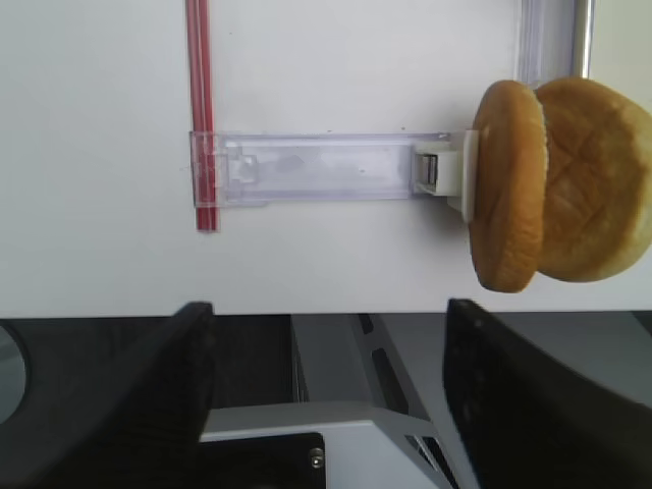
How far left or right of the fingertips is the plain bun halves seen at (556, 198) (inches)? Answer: 4.0 in right
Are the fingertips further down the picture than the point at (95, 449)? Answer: no
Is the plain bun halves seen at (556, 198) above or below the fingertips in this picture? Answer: above
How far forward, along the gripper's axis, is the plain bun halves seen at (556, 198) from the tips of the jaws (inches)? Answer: 4.2 in
